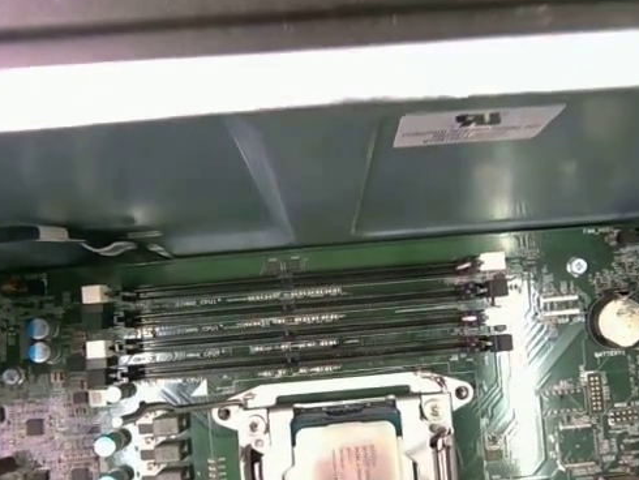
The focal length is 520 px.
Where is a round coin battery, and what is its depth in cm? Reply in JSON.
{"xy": [616, 321], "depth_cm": 20.4}
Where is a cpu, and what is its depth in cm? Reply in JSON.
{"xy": [333, 462], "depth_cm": 19.6}
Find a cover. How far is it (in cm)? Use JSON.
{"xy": [343, 411], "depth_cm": 20.0}
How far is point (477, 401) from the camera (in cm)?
20.7
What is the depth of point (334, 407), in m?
0.201
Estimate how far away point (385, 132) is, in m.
0.100
